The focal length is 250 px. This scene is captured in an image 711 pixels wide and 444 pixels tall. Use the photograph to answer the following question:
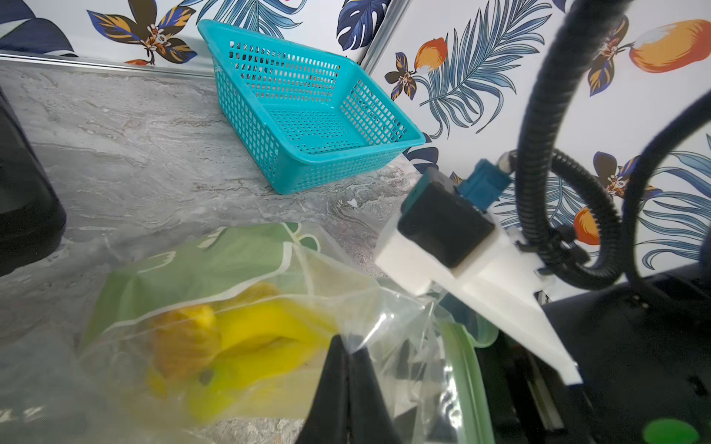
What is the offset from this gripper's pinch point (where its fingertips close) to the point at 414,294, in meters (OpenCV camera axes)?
(0.027, -0.017, 0.011)

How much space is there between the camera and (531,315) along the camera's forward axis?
0.356ft

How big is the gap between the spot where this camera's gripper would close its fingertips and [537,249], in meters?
0.083

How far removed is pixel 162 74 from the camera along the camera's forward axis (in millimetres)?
386

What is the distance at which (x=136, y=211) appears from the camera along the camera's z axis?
0.253 meters

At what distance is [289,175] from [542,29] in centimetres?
58.6

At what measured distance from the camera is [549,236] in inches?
3.79

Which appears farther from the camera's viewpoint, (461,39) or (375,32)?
(375,32)

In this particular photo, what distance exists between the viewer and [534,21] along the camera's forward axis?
50.7 cm

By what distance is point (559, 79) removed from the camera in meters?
0.062

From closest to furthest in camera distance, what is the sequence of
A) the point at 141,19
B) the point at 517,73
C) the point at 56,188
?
1. the point at 56,188
2. the point at 141,19
3. the point at 517,73

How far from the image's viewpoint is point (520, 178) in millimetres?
83

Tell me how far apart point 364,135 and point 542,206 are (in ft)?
1.719

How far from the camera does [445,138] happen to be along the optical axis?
0.675 m

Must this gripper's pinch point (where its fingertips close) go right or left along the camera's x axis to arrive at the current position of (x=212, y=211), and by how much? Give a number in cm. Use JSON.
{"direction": "left", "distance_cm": 16.4}

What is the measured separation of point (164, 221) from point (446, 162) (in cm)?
64.2

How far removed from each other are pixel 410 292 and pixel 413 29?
74.5cm

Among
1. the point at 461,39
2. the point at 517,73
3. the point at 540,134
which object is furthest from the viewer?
the point at 461,39

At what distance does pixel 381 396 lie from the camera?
0.066 m

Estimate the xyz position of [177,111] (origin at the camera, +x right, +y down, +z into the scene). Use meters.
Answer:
(-0.248, -0.133, 0.357)

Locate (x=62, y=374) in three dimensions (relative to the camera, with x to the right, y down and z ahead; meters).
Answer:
(-0.193, 0.104, 0.167)

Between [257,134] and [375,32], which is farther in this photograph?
[375,32]

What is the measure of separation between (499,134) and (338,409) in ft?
2.214

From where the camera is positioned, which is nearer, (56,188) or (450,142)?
(56,188)

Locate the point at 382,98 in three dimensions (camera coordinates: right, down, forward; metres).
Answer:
(0.070, -0.230, 0.548)

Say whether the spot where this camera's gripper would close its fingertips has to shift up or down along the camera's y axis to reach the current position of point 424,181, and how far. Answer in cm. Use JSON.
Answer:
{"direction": "up", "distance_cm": 6.1}

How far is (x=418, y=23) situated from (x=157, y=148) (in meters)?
0.660
